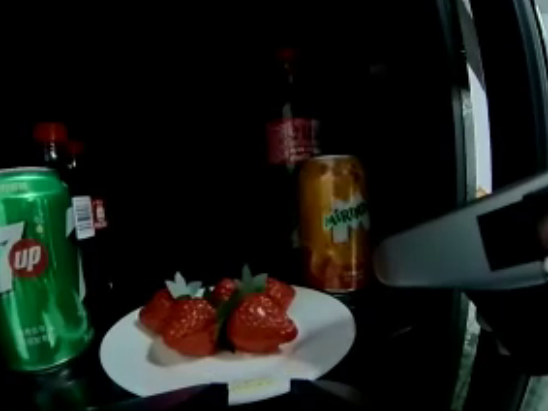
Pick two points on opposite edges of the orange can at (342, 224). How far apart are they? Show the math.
Real size ≈ 5.9 cm
Edges: (299, 224), (368, 224)
Size in pixels = 368 - 299 = 69 px
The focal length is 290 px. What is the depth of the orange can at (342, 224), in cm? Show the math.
Distance = focal length · real size / size in pixels = 290 · 5.9 / 69 = 24.8 cm
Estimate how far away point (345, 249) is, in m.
0.236
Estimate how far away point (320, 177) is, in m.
0.236
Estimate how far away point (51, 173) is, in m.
0.153
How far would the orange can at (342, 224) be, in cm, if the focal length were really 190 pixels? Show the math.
Distance = focal length · real size / size in pixels = 190 · 5.9 / 69 = 16.2 cm
